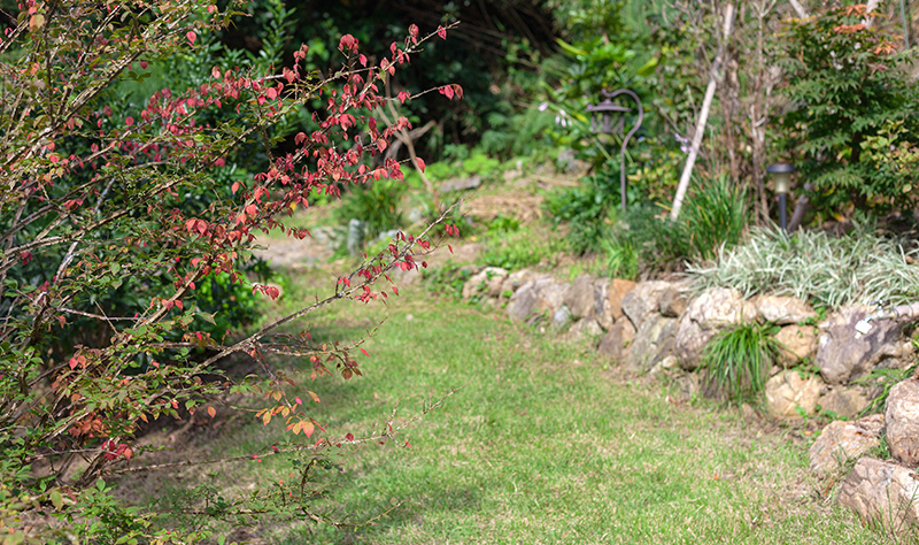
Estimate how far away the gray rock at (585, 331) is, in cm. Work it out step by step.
Opposite edges: (566, 333), (603, 333)
Actual size ≈ 28.6 cm
Size in pixels = 603 - 566 = 37 px
Focal length ≈ 740 px
Distance = focal length · actual size / size in pixels = 740 · 28.6 / 37 = 572.0 cm
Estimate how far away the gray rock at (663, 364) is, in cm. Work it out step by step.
Opposite edges: (648, 373), (678, 364)
Actual size ≈ 21.3 cm
Size in pixels = √((678 - 648)² + (373 - 364)²) = 31 px
Distance = focal length · actual size / size in pixels = 740 · 21.3 / 31 = 508.5 cm
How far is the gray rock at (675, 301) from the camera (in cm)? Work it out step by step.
Opposite edges: (673, 284), (673, 317)
Actual size ≈ 22.6 cm
Size in pixels = 317 - 284 = 33 px
Distance = focal length · actual size / size in pixels = 740 · 22.6 / 33 = 506.8 cm
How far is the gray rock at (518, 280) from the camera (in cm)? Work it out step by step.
Opposite edges: (500, 295), (533, 270)
Actual size ≈ 38.4 cm
Size in pixels = √((533 - 500)² + (295 - 270)²) = 41 px
Distance = focal length · actual size / size in pixels = 740 · 38.4 / 41 = 693.1 cm
